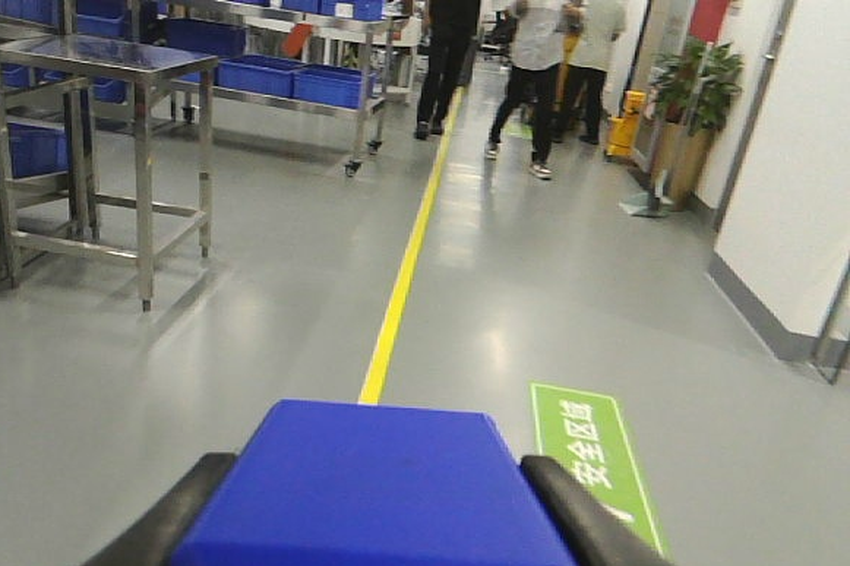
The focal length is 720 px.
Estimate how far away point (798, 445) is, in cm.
220.8
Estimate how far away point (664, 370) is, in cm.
254.3
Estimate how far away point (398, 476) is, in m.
0.102
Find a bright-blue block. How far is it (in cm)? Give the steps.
Pixel: (373, 559)
Edge pixels: (177, 551), (566, 551)
Apparent size = 566 - 177 = 389 px
Real size ≈ 4.5 cm
Distance from the camera = focal length × real size / apparent size = 720 × 4.5 / 389 = 8.3 cm
